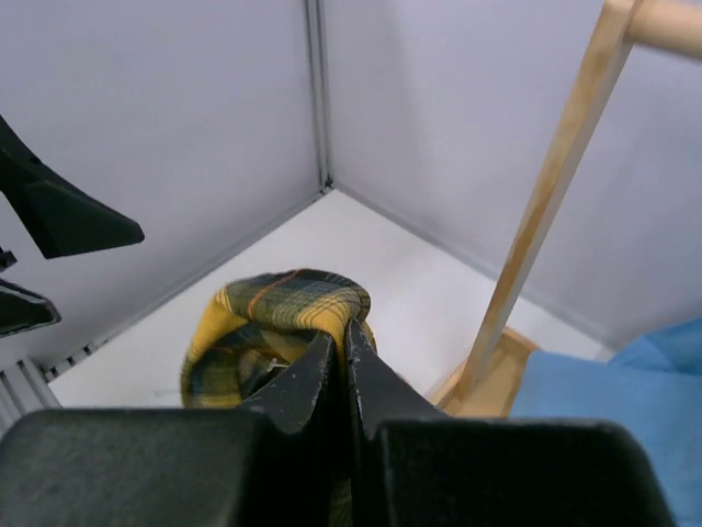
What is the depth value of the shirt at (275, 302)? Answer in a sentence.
I'd say 172 mm.

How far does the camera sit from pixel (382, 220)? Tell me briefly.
About 982 mm from the camera.

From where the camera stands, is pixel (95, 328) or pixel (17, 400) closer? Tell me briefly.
Closer: pixel (17, 400)

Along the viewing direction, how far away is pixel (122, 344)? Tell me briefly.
Close to 768 mm.

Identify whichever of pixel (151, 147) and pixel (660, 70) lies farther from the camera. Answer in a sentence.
Pixel (151, 147) is deeper.

